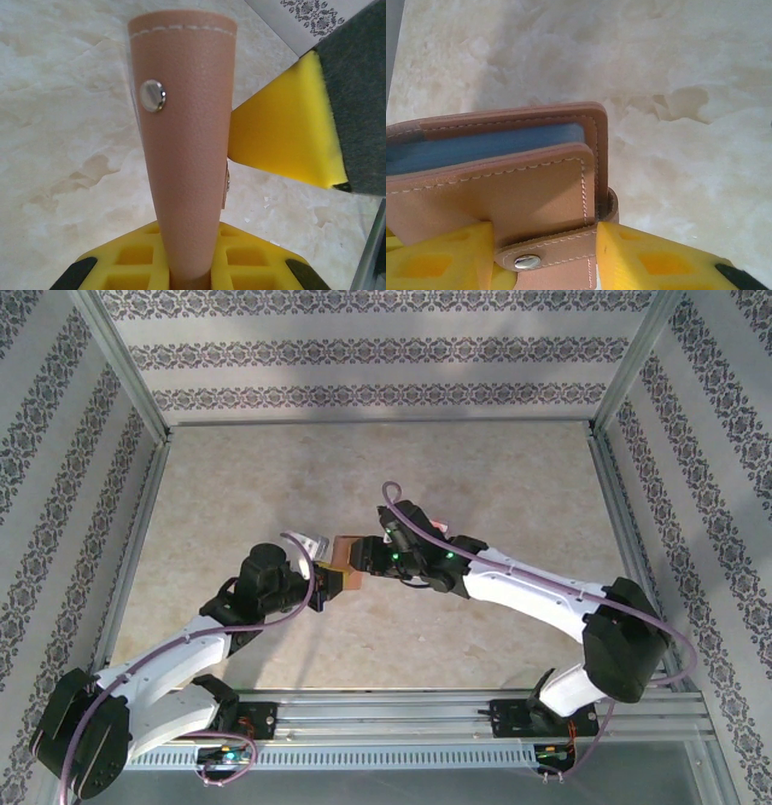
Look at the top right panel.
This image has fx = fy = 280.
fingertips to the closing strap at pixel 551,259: 18mm
